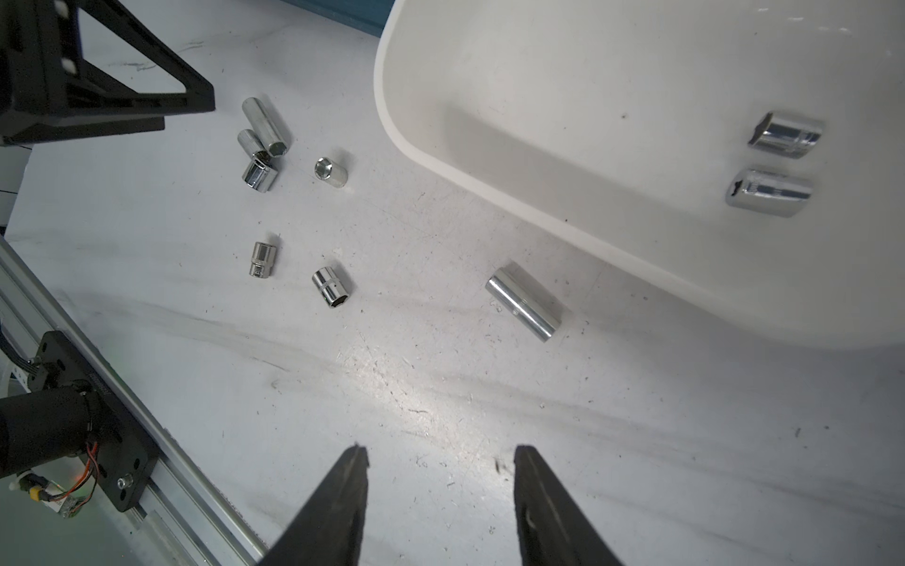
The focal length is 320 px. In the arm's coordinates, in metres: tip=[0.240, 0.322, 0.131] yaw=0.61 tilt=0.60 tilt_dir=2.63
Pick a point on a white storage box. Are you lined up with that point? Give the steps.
White storage box: pixel (391, 106)
Going straight down, the gripper lands at: (496, 380)
Error right in the image ≈ -0.047 m
Error up in the image ≈ 0.143 m
Image right, in the arm's axes = (cos(yaw), sin(yaw)) = (cos(0.61), sin(0.61)) = (0.820, 0.573)
Image up, in the arm's axes = (-sin(yaw), cos(yaw)) = (-0.573, 0.820)
Move = error right × image right + error up × image up = -0.047 × (0.820, 0.573) + 0.143 × (-0.573, 0.820) = (-0.120, 0.090) m
Target = tip + move = (0.240, 0.322) + (-0.120, 0.090) = (0.120, 0.412) m
Length of the move = √((-0.120)² + 0.090²) = 0.150 m
Lined up (within 0.02 m)? 0.150 ≥ 0.02, so no
